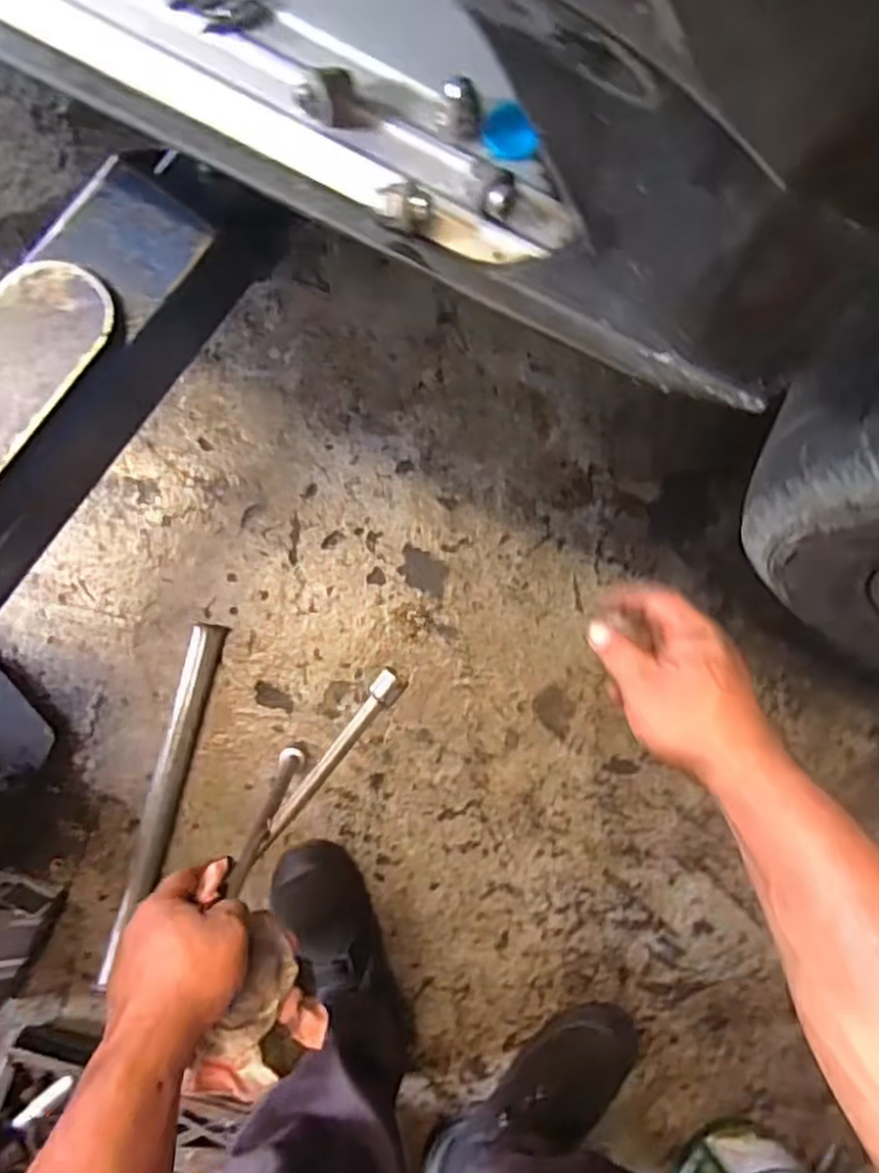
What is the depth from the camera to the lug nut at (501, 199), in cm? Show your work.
Opposite edges: (508, 171), (492, 220)
Actual span across the line of sight ≈ 3.1 cm
Span in the image = √((508 − 492)² + (220 − 171)²) = 52 px
Focal length ≈ 740 px
Depth = focal length × actual span / span in the image = 740 × 3.1 / 52 = 44.1 cm
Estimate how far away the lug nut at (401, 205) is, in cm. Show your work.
Opposite edges: (375, 211), (434, 211)
Actual span across the line of sight ≈ 3.4 cm
Span in the image = 434 − 375 = 59 px
Depth = focal length × actual span / span in the image = 740 × 3.4 / 59 = 42.6 cm
